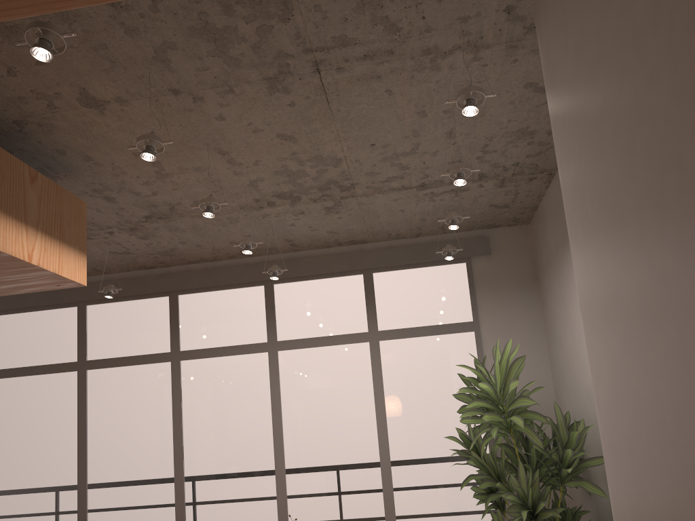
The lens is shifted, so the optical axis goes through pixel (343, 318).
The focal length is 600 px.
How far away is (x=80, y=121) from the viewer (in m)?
3.40

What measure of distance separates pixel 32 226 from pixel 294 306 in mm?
2961

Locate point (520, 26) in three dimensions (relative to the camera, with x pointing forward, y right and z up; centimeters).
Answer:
(289, 86, 141)

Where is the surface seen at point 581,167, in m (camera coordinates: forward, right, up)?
(1.65, 0.66, 0.41)

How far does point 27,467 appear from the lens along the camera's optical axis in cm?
614

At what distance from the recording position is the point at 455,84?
3334 mm

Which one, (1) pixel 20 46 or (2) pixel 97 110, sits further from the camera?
(2) pixel 97 110

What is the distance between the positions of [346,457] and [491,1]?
414 centimetres

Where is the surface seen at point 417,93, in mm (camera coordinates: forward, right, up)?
(3390, 419, 1276)

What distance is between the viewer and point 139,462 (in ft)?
19.6

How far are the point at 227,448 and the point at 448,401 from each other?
7.23 ft

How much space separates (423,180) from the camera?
182 inches

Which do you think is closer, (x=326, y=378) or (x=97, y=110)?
(x=97, y=110)

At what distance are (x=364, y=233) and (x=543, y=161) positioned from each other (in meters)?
1.87

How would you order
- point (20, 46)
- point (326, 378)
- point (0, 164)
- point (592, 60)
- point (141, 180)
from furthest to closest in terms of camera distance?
1. point (326, 378)
2. point (141, 180)
3. point (0, 164)
4. point (20, 46)
5. point (592, 60)

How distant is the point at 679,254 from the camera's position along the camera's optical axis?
1113mm

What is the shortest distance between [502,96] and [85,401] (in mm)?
4952

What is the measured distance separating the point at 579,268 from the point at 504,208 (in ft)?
12.4

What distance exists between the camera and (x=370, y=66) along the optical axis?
122 inches

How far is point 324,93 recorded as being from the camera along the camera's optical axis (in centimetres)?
331

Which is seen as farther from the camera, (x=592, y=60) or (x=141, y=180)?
(x=141, y=180)

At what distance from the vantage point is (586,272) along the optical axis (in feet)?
5.62

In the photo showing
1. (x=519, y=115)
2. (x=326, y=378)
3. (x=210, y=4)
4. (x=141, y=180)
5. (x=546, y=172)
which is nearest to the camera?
(x=210, y=4)
